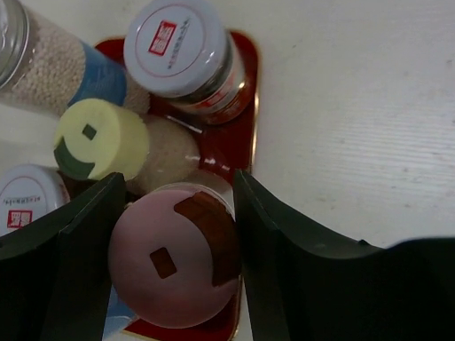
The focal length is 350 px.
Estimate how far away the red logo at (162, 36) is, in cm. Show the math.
Real size ≈ 2.1 cm
Endpoints: (155, 55), (169, 22)
Size in the image = √((169 - 155)² + (55 - 22)²) = 36 px
Distance from the camera = focal length · real size / size in the image = 350 · 2.1 / 36 = 20.4 cm
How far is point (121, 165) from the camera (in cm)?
19.4
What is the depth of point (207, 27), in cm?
19.4
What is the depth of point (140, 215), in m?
0.109
